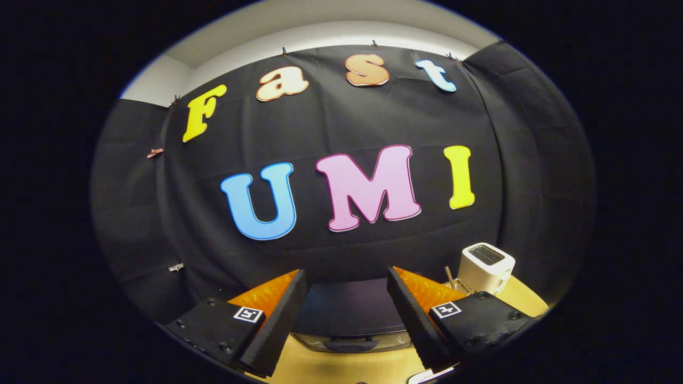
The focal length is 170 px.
[request] The spot at pixel (368, 276) is it farther from camera than the spot at pixel (366, 84)? Answer yes or no.
[reply] yes
[request] Give me the range from the camera to the spot at pixel (253, 84). Give it in cm. No need to be exact.
[reply] 53 cm
[request] Please determine how far apart the spot at pixel (368, 276) and the spot at pixel (253, 84) are. Give it in cm. No need to be exact.
[reply] 112 cm
[request] How far is the spot at pixel (318, 234) from me, looking through this camera (cm)? No need to be exact.
[reply] 62 cm
[request] Where along the depth axis is the spot at pixel (222, 220), counting from the camera (cm)? No need to be exact.
[reply] 60 cm
[request] What's the camera's distance to the spot at pixel (465, 237) (cm)? No need to be exact.
[reply] 64 cm
[request] How far does the camera sit from the spot at pixel (225, 223) (cm)? No need to be exact.
[reply] 61 cm
